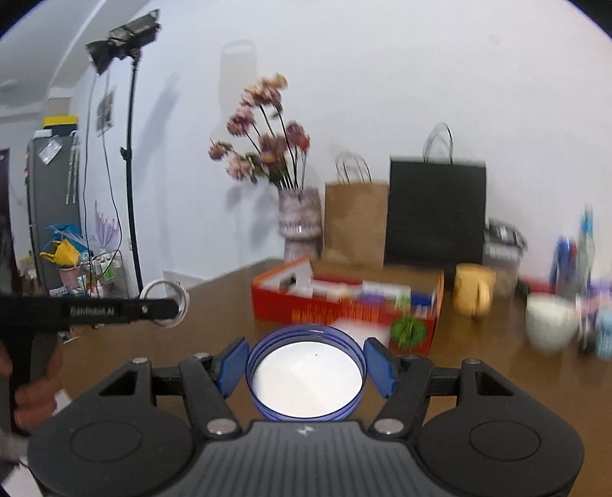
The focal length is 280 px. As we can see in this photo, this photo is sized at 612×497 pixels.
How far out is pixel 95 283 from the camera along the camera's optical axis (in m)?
1.516

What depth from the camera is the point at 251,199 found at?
102.5cm

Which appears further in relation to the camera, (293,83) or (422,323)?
(293,83)

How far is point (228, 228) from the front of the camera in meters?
1.118

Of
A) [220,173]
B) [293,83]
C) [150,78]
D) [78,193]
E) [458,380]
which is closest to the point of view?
[458,380]

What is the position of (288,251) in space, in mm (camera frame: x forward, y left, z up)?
(870, 56, 75)

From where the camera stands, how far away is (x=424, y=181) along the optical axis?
2.053 feet

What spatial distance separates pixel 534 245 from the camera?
0.600 m

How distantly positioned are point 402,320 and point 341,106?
692mm

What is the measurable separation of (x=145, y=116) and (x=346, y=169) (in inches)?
49.37

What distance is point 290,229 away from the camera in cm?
82.5

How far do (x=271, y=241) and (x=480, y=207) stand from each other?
713 mm

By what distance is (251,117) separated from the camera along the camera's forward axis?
0.665m

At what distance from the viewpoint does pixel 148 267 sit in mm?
1521

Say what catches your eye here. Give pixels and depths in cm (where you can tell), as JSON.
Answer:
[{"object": "white bowl", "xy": [551, 321]}, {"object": "black paper bag", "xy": [434, 212], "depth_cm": 63.1}, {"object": "tape roll", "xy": [183, 305]}, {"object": "light stand", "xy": [129, 153], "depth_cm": 82.0}, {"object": "brown paper bag", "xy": [354, 222], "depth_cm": 78.4}, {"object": "flower vase", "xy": [300, 224], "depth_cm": 81.6}]

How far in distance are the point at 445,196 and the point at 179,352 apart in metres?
0.649

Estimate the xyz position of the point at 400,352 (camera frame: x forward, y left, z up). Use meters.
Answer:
(0.409, -0.142, -0.118)

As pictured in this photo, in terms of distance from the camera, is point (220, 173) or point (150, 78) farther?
point (150, 78)
